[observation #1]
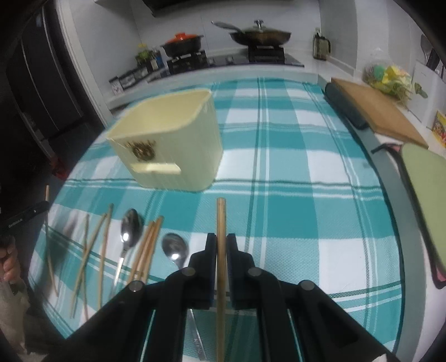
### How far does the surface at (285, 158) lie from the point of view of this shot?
Measured from the camera, the surface at (285, 158) is 28.9 cm away.

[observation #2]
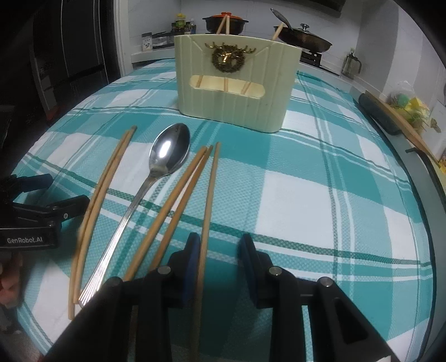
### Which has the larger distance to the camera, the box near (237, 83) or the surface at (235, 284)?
Out of the box near (237, 83) and the surface at (235, 284), the one further from the camera is the box near (237, 83).

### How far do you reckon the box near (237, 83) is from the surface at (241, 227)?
As the crow flies, the box near (237, 83) to the surface at (241, 227) is 16.1 cm.

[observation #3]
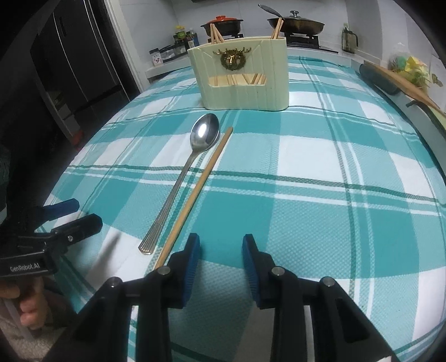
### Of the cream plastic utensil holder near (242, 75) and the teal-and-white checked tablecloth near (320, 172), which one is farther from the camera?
Of the two, the teal-and-white checked tablecloth near (320, 172) and the cream plastic utensil holder near (242, 75), the farther is the cream plastic utensil holder.

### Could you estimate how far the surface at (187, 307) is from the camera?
The camera sees the surface at (187, 307) at a depth of 10.8 cm.

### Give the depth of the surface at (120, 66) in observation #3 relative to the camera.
The surface at (120, 66) in observation #3 lies at roughly 61.1 cm from the camera.

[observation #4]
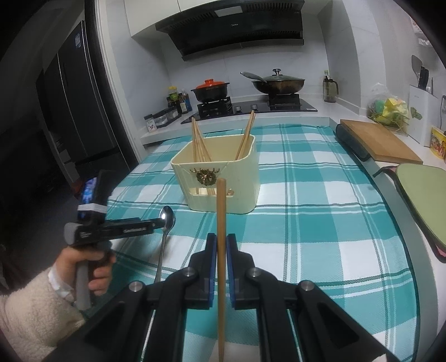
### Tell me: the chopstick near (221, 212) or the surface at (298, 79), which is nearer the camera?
Of the surface at (298, 79) and the chopstick near (221, 212), the one nearer the lens is the chopstick near (221, 212).

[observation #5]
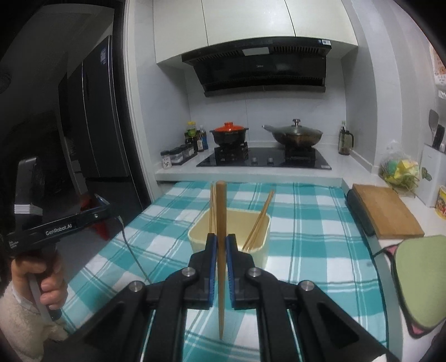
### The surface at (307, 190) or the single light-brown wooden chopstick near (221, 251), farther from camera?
Between the surface at (307, 190) and the single light-brown wooden chopstick near (221, 251), the object deeper in the scene is the surface at (307, 190).

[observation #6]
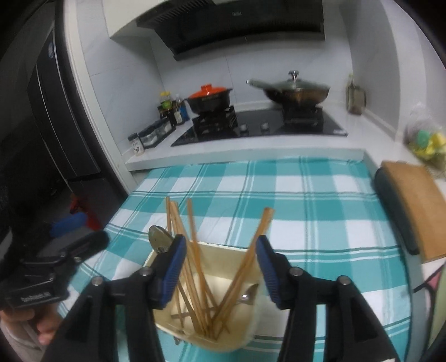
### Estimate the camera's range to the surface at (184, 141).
The surface at (184, 141) is at a depth of 72.9 cm.

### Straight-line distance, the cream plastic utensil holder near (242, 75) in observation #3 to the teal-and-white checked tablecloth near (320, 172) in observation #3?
Going straight from the cream plastic utensil holder near (242, 75) in observation #3 to the teal-and-white checked tablecloth near (320, 172) in observation #3 covers 18.2 cm.

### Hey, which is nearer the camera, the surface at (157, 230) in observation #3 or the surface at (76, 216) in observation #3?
Between the surface at (157, 230) in observation #3 and the surface at (76, 216) in observation #3, the one closer to the camera is the surface at (157, 230) in observation #3.

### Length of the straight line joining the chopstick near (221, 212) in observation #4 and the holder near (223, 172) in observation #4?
The estimated distance from the holder near (223, 172) in observation #4 to the chopstick near (221, 212) in observation #4 is 17.8 cm.

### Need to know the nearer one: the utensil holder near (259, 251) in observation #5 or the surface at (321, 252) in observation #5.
From the camera's viewpoint, the closer of the utensil holder near (259, 251) in observation #5 and the surface at (321, 252) in observation #5 is the utensil holder near (259, 251) in observation #5.

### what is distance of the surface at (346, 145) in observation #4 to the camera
The distance between the lens and the surface at (346, 145) in observation #4 is 48.2 cm.

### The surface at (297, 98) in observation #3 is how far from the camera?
The depth of the surface at (297, 98) in observation #3 is 26.6 cm.

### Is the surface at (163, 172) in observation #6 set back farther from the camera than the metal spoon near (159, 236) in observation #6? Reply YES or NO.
YES

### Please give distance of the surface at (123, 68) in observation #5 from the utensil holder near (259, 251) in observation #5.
From the surface at (123, 68) in observation #5 to the utensil holder near (259, 251) in observation #5 it is 106.1 cm.

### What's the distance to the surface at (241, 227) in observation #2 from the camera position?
From where the picture was taken, the surface at (241, 227) in observation #2 is about 13.3 cm away.

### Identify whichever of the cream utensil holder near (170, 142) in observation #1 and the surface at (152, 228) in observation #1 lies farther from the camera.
From the camera's viewpoint, the farther of the cream utensil holder near (170, 142) in observation #1 and the surface at (152, 228) in observation #1 is the surface at (152, 228) in observation #1.

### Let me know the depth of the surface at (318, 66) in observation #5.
Seen from the camera, the surface at (318, 66) in observation #5 lies at a depth of 70.4 cm.

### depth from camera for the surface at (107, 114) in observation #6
The surface at (107, 114) in observation #6 sits 61.6 cm from the camera.

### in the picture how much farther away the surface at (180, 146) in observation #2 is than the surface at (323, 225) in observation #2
Taking the surface at (323, 225) in observation #2 as the reference, the surface at (180, 146) in observation #2 is farther away by 2.7 cm.

